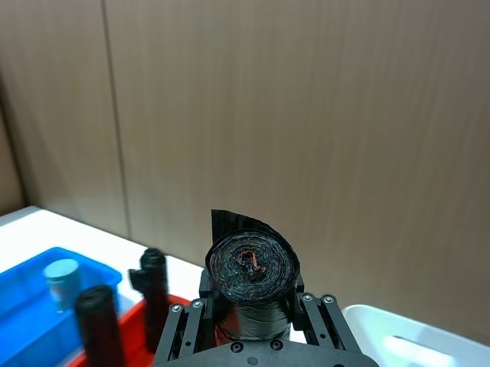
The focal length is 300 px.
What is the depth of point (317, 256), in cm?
50.8
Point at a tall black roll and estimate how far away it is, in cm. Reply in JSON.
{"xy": [253, 264], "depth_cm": 13.1}
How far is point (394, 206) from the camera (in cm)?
42.6
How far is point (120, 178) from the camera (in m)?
0.665
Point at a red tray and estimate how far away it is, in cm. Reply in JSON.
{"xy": [132, 323], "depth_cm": 42.0}
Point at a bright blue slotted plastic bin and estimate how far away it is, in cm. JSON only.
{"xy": [38, 336], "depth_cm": 38.0}
